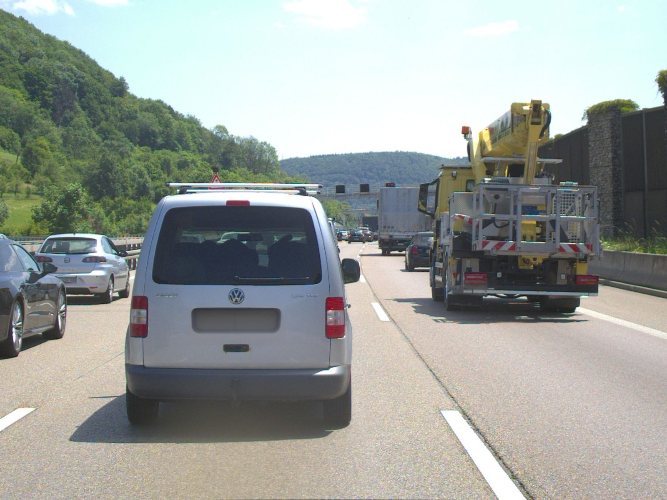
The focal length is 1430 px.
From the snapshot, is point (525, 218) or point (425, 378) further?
point (525, 218)

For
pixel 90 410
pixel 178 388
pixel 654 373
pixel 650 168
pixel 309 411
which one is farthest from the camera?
pixel 650 168

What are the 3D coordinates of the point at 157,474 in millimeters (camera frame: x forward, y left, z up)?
(9043, 1113, -1412)

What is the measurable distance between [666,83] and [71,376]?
29885 mm

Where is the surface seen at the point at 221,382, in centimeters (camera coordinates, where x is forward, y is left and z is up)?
(1005, 79, -93)

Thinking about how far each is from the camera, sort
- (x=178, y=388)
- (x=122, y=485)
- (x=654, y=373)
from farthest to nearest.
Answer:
1. (x=654, y=373)
2. (x=178, y=388)
3. (x=122, y=485)

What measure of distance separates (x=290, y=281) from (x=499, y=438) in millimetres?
1943

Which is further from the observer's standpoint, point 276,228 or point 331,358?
point 276,228

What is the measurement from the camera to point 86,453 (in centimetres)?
986

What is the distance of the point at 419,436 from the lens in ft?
35.0

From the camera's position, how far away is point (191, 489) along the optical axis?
8497 millimetres

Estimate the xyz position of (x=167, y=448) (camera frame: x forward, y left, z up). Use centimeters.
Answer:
(1006, 117, -139)

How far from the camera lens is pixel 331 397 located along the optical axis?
10.1m

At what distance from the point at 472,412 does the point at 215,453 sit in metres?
2.99

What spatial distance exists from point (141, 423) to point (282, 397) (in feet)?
3.97

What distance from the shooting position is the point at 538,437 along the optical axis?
34.4ft

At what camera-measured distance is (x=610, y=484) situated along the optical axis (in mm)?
8688

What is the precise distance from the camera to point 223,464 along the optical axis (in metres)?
9.43

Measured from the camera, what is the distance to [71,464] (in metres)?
9.32

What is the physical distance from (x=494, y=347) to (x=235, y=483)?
34.4 feet

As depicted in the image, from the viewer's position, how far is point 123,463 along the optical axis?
31.0ft

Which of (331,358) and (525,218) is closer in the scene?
(331,358)

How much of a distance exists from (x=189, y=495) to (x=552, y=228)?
1875 centimetres
